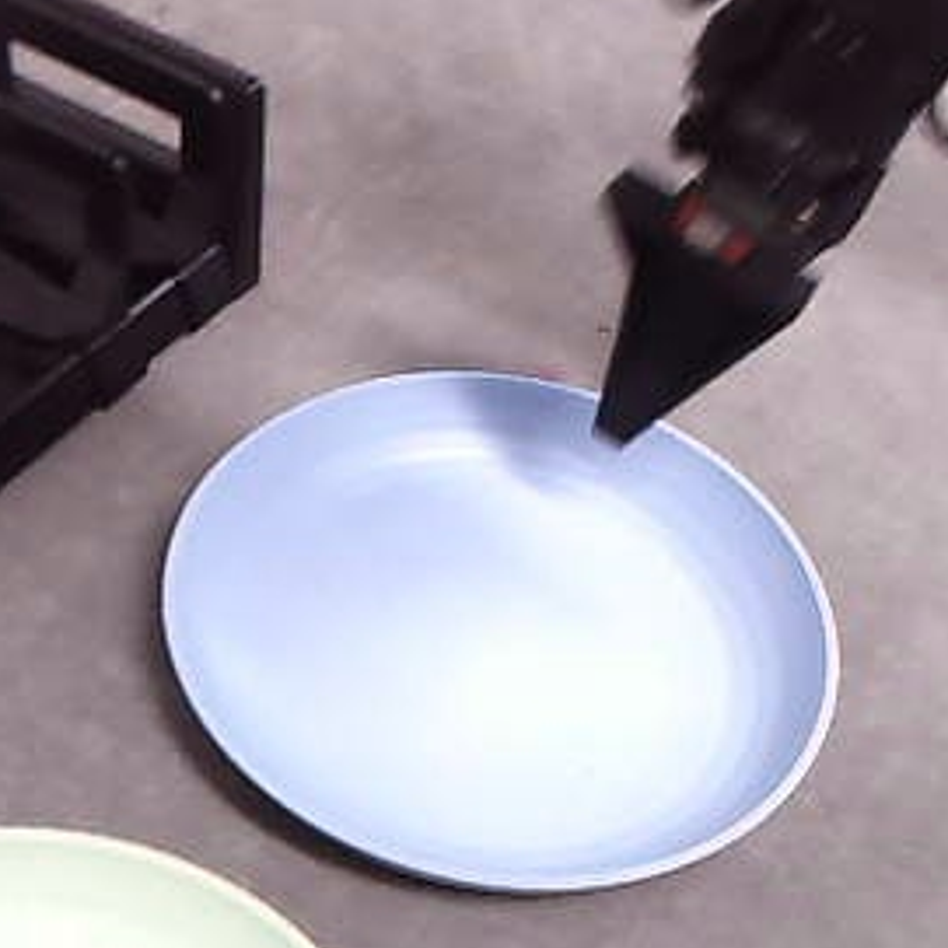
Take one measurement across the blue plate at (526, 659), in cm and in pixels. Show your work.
Actual size ≈ 20.1 cm
Opposite edges: (188, 507), (810, 761)
Apparent size = √((810 − 188)² + (761 − 507)²) = 672 px
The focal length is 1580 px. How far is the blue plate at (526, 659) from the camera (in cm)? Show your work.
Depth = focal length × actual size / apparent size = 1580 × 20.1 / 672 = 47.3 cm
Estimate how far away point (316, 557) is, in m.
0.497
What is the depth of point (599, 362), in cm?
57.9
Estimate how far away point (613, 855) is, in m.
0.445
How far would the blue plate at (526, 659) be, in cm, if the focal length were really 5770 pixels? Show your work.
Depth = focal length × actual size / apparent size = 5770 × 20.1 / 672 = 172.6 cm
